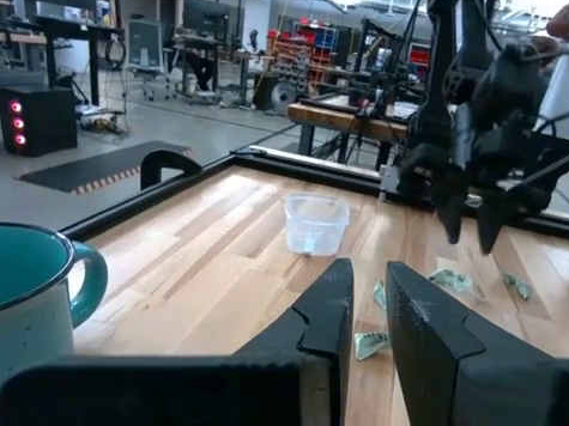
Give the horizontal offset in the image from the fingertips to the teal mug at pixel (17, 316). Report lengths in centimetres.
18.7cm to the left
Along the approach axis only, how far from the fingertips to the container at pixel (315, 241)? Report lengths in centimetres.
roughly 35.7cm
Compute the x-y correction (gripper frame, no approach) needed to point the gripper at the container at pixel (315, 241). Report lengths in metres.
0.041m to the left, 0.145m down
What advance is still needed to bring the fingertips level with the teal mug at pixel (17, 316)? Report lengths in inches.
roughly 3.2in
